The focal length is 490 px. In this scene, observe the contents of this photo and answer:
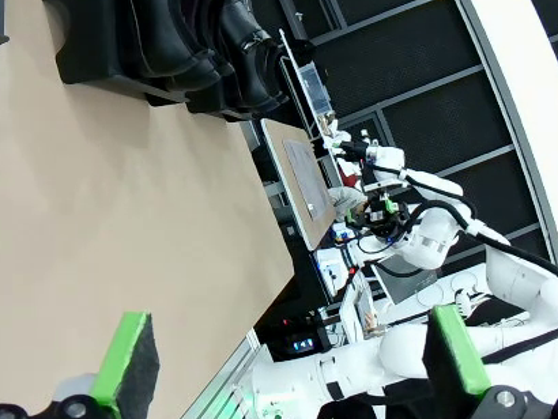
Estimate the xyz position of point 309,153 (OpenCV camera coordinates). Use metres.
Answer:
(0.189, -0.349, 3.037)

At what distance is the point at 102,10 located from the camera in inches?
19.45

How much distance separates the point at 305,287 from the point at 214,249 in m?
1.316

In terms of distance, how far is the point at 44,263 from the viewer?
1.295ft

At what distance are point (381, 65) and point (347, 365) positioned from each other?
172.75 inches

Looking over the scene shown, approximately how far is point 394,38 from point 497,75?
1152mm

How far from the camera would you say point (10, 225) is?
369mm

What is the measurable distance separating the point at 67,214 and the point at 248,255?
1.664 feet

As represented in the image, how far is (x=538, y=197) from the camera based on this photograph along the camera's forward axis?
4.249 metres

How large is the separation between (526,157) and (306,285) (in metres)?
3.226

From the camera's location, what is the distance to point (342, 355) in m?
0.992

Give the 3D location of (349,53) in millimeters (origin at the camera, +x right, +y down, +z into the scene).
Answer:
(734, -1636, 4970)

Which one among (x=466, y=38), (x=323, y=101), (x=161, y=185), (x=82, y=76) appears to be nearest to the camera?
(x=82, y=76)

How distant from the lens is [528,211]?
449.6 cm

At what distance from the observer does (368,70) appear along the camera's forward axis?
4.918 m

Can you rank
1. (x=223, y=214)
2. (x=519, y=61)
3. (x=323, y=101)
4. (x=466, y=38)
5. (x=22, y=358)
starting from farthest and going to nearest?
(x=323, y=101) → (x=466, y=38) → (x=519, y=61) → (x=223, y=214) → (x=22, y=358)

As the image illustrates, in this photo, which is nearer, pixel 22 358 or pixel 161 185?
pixel 22 358

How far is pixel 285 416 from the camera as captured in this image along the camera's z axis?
990mm

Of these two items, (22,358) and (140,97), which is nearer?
(22,358)

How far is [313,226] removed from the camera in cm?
230.9

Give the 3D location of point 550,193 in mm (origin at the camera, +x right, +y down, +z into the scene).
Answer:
(2488, -120, 4055)

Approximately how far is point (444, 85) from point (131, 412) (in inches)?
197.11

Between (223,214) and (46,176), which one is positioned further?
(223,214)
